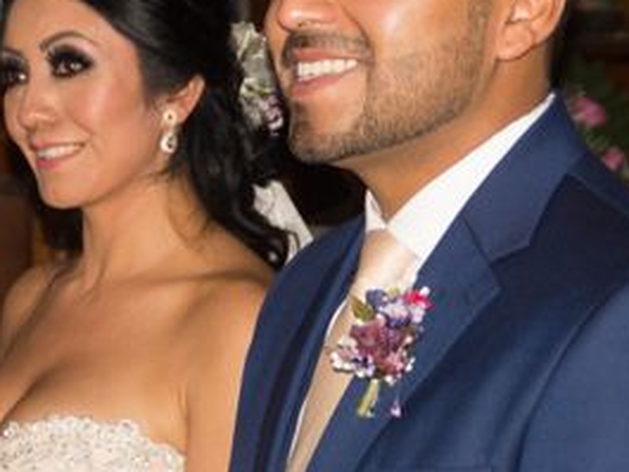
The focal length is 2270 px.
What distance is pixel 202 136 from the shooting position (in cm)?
343

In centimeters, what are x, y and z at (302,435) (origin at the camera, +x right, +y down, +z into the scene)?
(-1, 19, 220)

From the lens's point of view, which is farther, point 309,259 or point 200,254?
point 200,254

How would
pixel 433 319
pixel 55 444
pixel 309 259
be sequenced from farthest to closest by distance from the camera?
pixel 55 444 → pixel 309 259 → pixel 433 319

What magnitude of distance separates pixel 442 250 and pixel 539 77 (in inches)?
7.5

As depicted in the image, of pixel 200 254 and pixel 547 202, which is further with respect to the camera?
pixel 200 254

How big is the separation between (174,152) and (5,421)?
472mm

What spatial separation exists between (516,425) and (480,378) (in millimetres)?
70

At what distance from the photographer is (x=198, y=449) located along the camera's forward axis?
3.07 meters

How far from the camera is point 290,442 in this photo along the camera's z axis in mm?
2226

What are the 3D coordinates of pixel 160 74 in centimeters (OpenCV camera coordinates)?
(-23, -24, 336)

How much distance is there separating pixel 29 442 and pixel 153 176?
17.6 inches

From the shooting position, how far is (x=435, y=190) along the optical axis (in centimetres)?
214

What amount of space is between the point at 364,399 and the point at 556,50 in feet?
1.58

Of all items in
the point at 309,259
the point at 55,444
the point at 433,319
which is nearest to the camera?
the point at 433,319

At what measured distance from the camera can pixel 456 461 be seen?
76.3 inches

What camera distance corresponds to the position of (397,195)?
2165 millimetres

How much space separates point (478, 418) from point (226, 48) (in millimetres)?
1619

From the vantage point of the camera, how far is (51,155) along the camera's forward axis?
333cm

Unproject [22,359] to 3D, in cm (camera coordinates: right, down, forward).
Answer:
(-44, 19, 346)

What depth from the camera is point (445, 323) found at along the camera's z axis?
2038 millimetres

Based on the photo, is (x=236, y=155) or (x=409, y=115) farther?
(x=236, y=155)

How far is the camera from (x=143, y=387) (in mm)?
3203
